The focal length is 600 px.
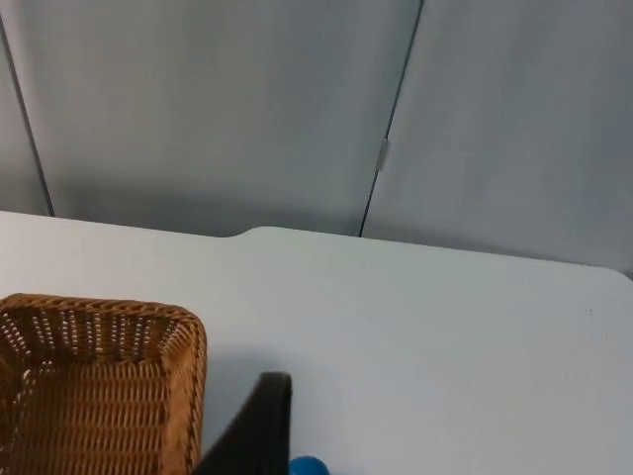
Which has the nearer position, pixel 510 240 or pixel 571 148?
pixel 571 148

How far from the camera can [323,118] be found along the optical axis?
653 mm

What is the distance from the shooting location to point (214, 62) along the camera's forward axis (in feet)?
2.007

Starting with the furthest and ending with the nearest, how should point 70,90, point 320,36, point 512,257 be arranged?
1. point 512,257
2. point 70,90
3. point 320,36

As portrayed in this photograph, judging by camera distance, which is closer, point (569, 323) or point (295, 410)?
point (295, 410)

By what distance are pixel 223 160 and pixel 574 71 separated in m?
0.384

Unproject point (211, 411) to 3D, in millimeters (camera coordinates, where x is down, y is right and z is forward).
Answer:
(149, -99, 576)

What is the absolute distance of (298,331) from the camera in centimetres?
64.9

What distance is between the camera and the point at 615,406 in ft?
2.077

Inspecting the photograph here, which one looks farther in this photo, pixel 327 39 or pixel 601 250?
pixel 601 250

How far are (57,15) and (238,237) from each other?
29.9cm

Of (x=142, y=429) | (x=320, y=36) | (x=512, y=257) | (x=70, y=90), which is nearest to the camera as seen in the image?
(x=142, y=429)

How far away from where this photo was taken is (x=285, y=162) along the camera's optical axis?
70.4 cm

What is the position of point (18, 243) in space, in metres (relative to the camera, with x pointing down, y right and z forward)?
(-0.012, -0.333, 0.683)

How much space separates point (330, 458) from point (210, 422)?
118 millimetres

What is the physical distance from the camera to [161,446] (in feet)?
1.650

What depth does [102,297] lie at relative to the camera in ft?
2.127

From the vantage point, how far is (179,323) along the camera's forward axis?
52.0 cm

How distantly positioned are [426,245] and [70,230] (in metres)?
0.439

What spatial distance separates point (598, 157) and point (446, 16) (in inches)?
9.61

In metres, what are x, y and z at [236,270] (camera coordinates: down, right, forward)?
(0.018, -0.091, 0.695)

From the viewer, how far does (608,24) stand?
0.547 meters

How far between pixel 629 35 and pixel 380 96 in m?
0.234
